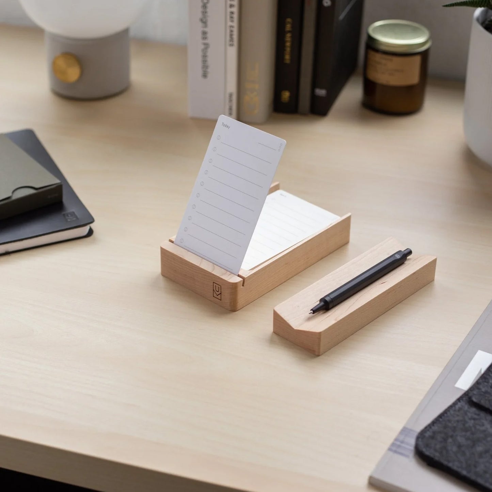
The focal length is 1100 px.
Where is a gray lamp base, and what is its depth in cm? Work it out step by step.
Position in the image: (88, 65)
Edge pixels: (47, 65), (129, 65)
Size in pixels = 129 - 47 = 82 px
True size ≈ 9.5 cm
Distance from the camera = focal length × true size / size in pixels = 1100 × 9.5 / 82 = 127.4 cm
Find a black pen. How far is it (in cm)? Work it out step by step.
Position in the image: (361, 280)
Edge pixels: (310, 313), (411, 250)
Size in pixels = √((411 - 310)² + (313 - 250)²) = 119 px
True size ≈ 10.4 cm
Distance from the camera = focal length × true size / size in pixels = 1100 × 10.4 / 119 = 96.1 cm
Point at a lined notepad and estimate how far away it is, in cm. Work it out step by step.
Position in the image: (229, 194)
Edge pixels: (207, 258), (251, 127)
Size in pixels = √((251 - 207)² + (258 - 127)²) = 138 px
True size ≈ 12.0 cm
Distance from the camera = focal length × true size / size in pixels = 1100 × 12.0 / 138 = 95.7 cm
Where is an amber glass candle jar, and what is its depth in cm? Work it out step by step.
Position in the image: (396, 67)
Edge pixels: (391, 113), (400, 20)
Size in pixels = √((400 - 391)² + (113 - 20)²) = 93 px
True size ≈ 10.6 cm
Distance from the camera = focal length × true size / size in pixels = 1100 × 10.6 / 93 = 125.4 cm
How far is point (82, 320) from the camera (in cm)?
95.7
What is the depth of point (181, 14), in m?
1.447
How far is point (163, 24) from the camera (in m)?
1.466
